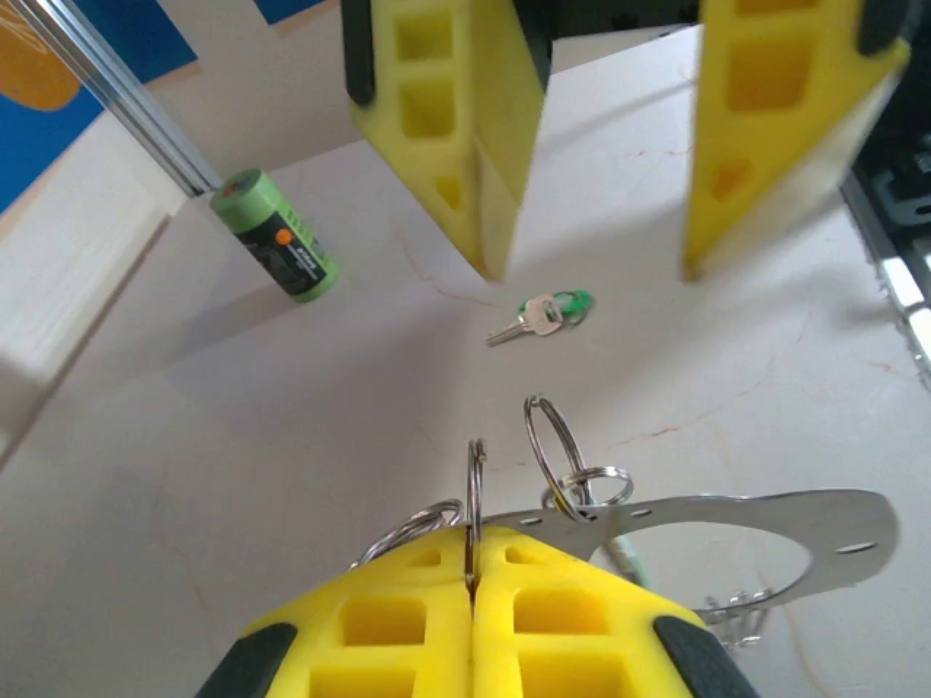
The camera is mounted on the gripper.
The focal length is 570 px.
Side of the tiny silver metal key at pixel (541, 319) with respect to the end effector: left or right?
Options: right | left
right
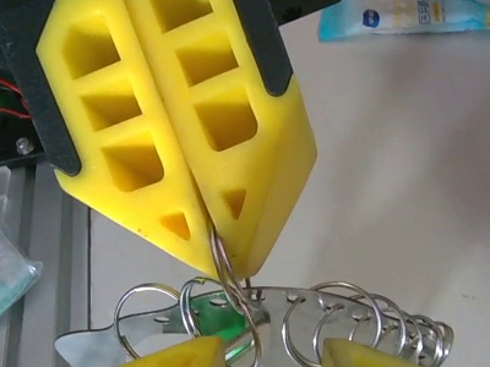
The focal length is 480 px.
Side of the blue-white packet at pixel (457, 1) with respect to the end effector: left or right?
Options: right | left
right
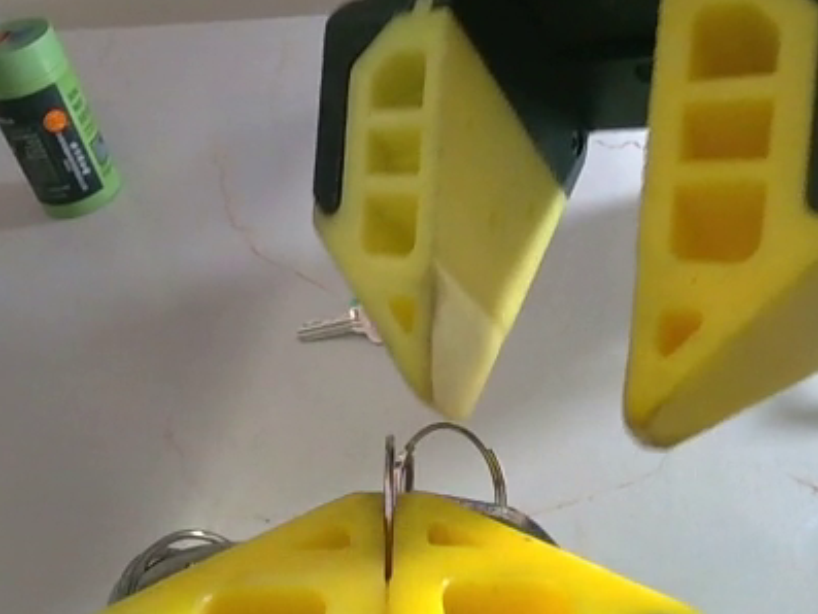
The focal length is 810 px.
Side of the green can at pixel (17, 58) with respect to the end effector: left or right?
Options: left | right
left
